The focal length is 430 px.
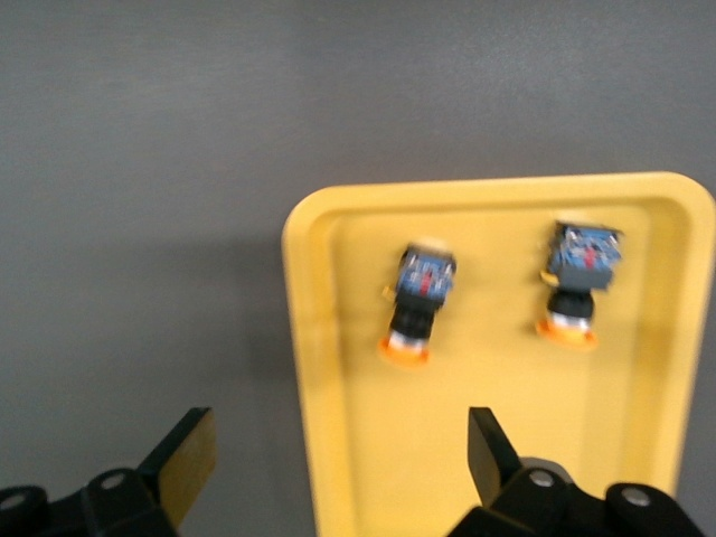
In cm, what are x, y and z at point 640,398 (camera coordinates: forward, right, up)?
(31.6, 20.6, -9.5)

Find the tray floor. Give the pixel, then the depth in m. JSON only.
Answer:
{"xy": [448, 414], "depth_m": 0.344}

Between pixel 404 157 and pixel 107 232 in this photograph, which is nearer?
pixel 404 157

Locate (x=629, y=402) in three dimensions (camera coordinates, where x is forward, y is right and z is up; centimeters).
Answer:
(32.3, 20.2, -9.9)

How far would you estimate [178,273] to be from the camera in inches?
13.16

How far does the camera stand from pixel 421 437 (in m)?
0.35

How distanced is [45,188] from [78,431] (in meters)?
0.22

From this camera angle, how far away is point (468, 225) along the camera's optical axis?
0.977ft

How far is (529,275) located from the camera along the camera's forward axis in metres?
0.30

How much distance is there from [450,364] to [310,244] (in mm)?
141

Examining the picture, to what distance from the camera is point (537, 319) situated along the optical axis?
0.31 meters

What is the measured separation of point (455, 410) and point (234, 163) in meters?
0.25

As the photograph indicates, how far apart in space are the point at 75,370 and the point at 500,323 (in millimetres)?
357

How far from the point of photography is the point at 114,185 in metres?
0.32

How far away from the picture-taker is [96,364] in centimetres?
36.7

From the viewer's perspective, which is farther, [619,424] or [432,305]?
[619,424]

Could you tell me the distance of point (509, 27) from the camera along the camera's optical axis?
0.26 metres

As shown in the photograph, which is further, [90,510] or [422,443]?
[422,443]
